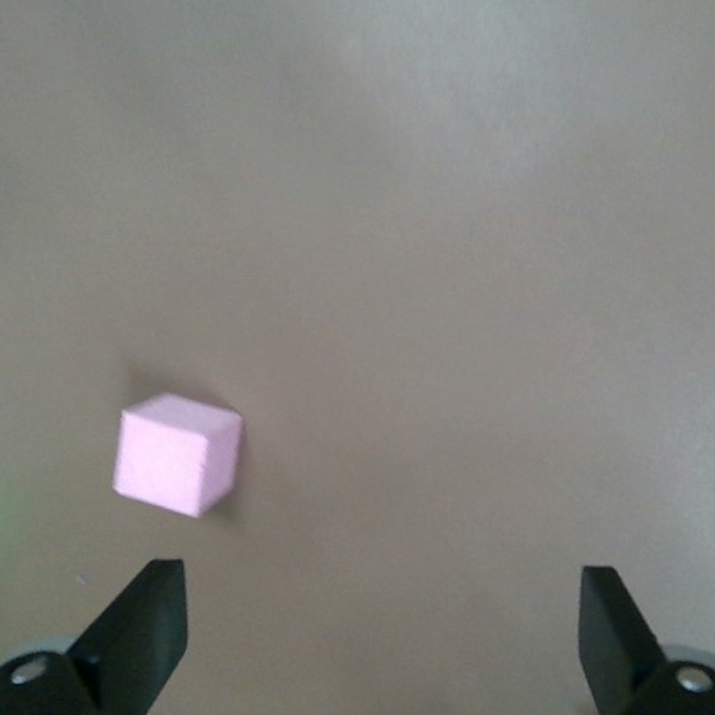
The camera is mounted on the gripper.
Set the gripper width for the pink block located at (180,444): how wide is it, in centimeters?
8.4 centimeters

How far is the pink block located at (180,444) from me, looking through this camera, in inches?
17.9 inches

